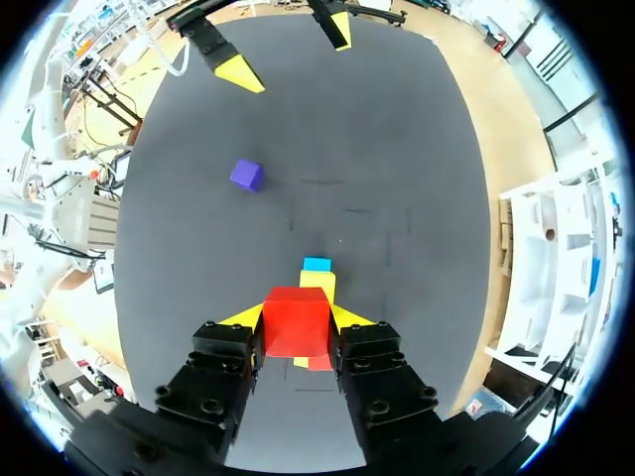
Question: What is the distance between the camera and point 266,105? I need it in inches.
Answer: 11.4 inches.

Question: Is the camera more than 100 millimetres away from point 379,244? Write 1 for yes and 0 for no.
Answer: 1

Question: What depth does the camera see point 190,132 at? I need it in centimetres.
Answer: 28.8 centimetres.

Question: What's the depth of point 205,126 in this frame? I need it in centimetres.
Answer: 28.8 centimetres.

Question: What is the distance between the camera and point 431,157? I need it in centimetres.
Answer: 27.7 centimetres.

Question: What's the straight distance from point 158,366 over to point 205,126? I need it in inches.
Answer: 17.1 inches.

